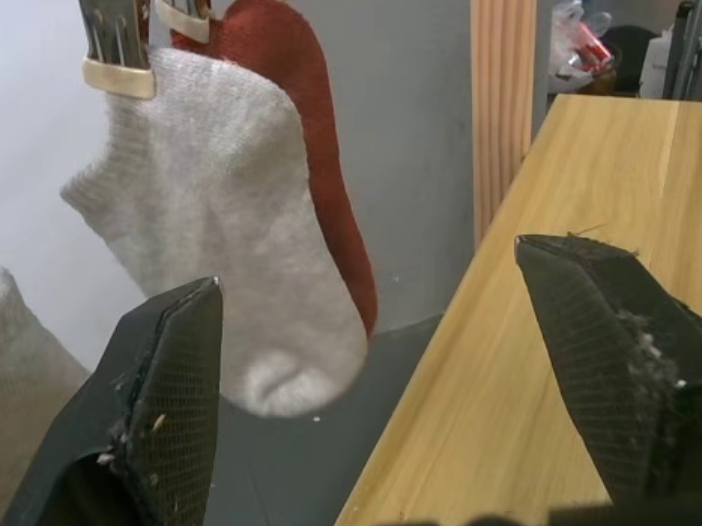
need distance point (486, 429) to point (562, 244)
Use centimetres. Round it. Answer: 23 cm.
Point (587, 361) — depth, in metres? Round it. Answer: 0.08 m.
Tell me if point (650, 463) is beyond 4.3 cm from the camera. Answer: Yes.
